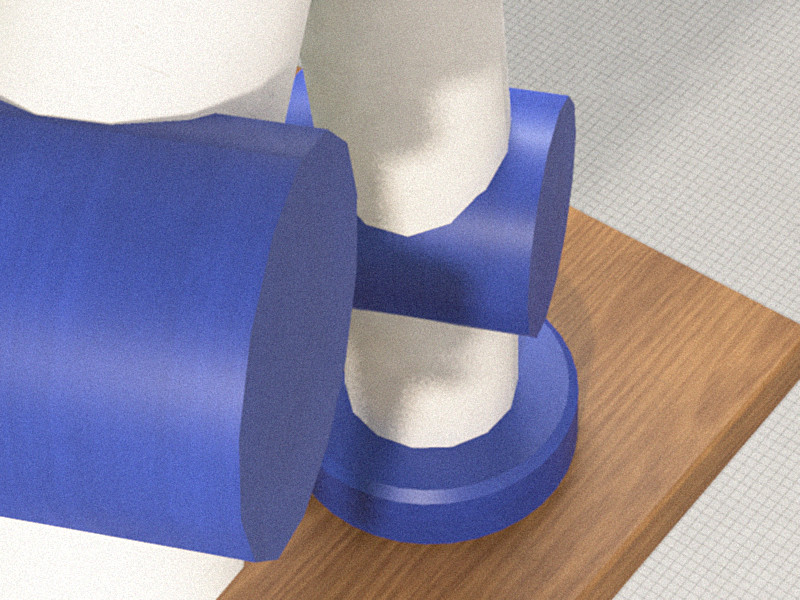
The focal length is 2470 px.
Camera-to-spot at pixel (746,567) range?
(1) 0.734 meters
(2) 3.610 meters
(3) 1.248 meters
(4) 2.123 meters
(4) 2.123 meters
The spot at pixel (109,566) is how far from the camera?
(1) 0.536 meters
(2) 0.366 meters
(1) 0.536 meters
What's the distance from my viewpoint to the spot at pixel (559,409)?
(1) 0.656 meters
(2) 1.014 meters
(2) 1.014 meters
How far does the spot at pixel (427,373) lie from the point of view of this shot?
(1) 0.635 meters
(2) 0.273 meters
(3) 0.416 meters
(4) 0.969 meters
(4) 0.969 meters
Depth to the spot at pixel (111,146), please.
(1) 0.234 meters
(2) 2.283 meters
(3) 1.069 meters
(4) 0.500 meters
(4) 0.500 meters
Which is closer to where the photo was taken from, the spot at pixel (359,217) or the spot at pixel (522,84)?
(1) the spot at pixel (522,84)
(2) the spot at pixel (359,217)
(2) the spot at pixel (359,217)
Work out how far the spot at pixel (746,567) is from the spot at pixel (359,217).
(1) 1.284 meters
(2) 0.609 meters
(1) 1.284 meters
